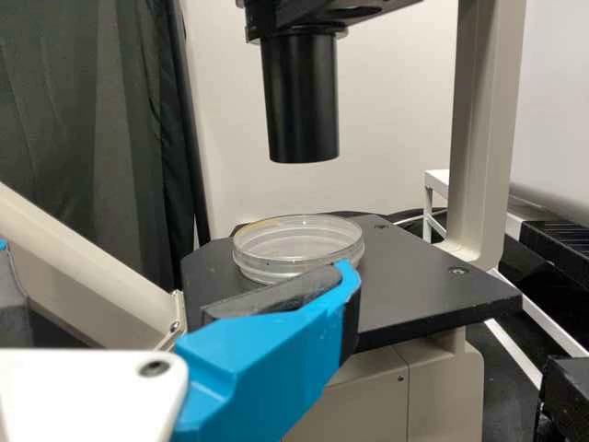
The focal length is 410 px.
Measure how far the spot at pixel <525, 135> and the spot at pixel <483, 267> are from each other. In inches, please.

About 7.1 in.

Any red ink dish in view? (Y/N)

N.

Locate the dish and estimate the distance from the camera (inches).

<297, 246>, 10.7 in

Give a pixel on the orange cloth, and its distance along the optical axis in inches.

I can't see the orange cloth here.

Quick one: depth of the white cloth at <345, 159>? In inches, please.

I can't see the white cloth here.

